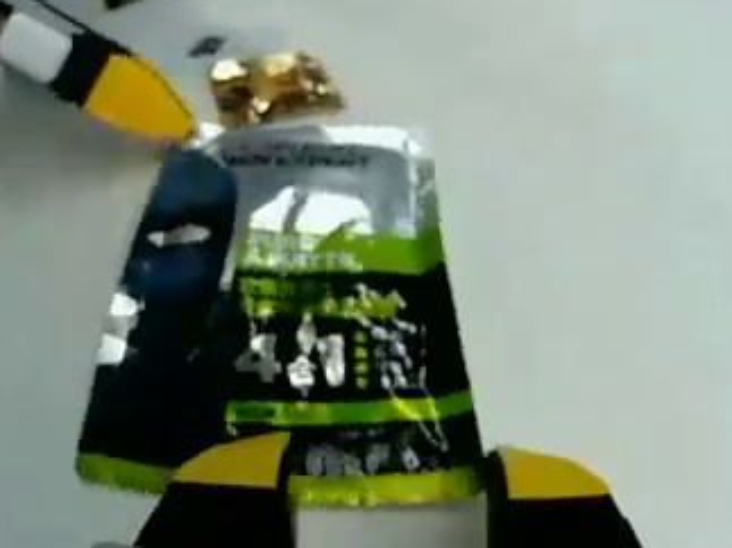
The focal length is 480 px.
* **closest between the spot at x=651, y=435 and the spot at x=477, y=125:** the spot at x=651, y=435
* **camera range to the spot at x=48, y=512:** 10.8 centimetres
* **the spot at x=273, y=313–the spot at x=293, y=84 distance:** 14.3 centimetres
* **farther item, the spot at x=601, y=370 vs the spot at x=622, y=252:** the spot at x=622, y=252
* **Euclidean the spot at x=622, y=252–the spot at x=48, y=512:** 22.6 centimetres
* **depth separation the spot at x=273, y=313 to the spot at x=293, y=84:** 8.8 centimetres
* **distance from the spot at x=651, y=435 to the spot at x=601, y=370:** 2.9 centimetres
